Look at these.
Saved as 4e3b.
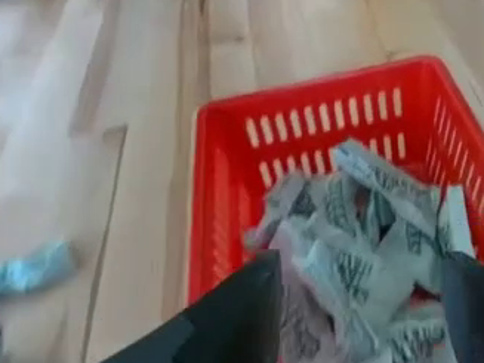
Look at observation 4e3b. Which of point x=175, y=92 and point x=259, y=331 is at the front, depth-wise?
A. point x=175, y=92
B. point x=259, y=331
B
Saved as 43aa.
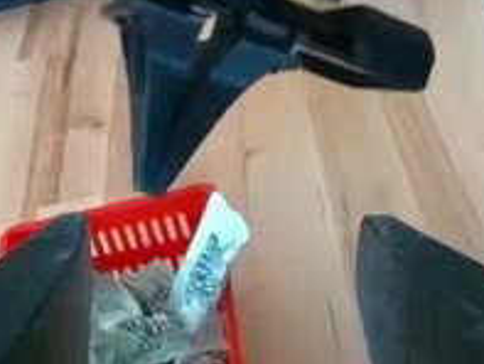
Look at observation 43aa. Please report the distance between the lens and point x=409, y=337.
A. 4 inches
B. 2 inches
A
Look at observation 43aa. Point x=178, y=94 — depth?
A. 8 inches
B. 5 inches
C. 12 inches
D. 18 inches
C
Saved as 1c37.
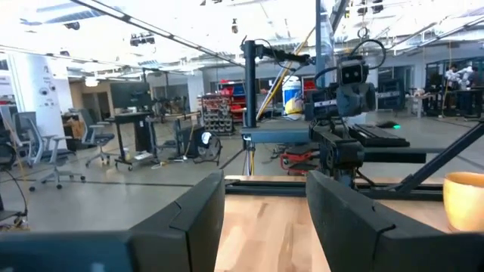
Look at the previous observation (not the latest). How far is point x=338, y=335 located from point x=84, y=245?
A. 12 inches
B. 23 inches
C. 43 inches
A
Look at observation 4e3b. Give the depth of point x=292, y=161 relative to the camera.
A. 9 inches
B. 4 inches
A
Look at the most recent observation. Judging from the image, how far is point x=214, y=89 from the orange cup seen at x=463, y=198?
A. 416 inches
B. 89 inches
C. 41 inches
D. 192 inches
D
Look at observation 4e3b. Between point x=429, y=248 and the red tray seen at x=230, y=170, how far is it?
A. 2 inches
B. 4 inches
B
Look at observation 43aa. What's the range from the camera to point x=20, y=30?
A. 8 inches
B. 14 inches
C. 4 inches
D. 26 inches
D
